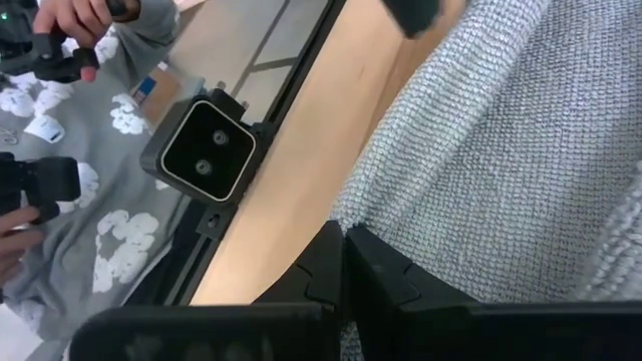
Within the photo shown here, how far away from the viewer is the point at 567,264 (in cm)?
9.6

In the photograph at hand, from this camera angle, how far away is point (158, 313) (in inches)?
1.38

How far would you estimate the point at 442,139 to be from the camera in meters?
0.111

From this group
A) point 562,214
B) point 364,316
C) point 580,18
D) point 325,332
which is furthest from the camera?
point 580,18

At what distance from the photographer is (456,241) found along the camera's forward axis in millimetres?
109

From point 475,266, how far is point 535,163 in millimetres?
42

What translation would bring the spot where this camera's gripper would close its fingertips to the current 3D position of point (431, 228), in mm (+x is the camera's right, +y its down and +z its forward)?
(28, -2, 3)

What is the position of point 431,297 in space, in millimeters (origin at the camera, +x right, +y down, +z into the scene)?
(21, 22, 60)

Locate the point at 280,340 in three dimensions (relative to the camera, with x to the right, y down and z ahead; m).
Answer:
(-0.004, 0.018, 0.036)

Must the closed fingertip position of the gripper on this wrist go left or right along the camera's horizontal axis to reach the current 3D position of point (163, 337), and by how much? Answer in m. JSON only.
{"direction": "left", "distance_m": 0.028}

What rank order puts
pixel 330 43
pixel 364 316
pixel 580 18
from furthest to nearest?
pixel 330 43 → pixel 580 18 → pixel 364 316

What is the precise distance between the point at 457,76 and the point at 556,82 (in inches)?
1.65

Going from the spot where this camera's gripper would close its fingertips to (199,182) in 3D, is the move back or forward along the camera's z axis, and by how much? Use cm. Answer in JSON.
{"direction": "forward", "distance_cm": 5.7}

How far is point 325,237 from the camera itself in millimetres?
91

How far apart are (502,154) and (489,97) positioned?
2.1 centimetres

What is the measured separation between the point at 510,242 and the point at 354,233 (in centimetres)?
5.2

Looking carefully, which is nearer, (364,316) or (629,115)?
(364,316)

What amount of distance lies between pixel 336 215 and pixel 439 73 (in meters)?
0.058

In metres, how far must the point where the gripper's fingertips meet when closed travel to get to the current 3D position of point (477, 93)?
0.065

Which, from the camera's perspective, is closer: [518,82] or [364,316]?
[364,316]

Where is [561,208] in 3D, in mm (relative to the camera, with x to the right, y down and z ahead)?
(78, 9, 103)

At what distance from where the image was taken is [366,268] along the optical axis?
0.250 feet

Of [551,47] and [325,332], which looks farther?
[551,47]

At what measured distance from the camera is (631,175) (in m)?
0.098

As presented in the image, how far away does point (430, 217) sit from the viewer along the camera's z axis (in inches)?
4.46

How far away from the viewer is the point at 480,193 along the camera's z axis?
114mm
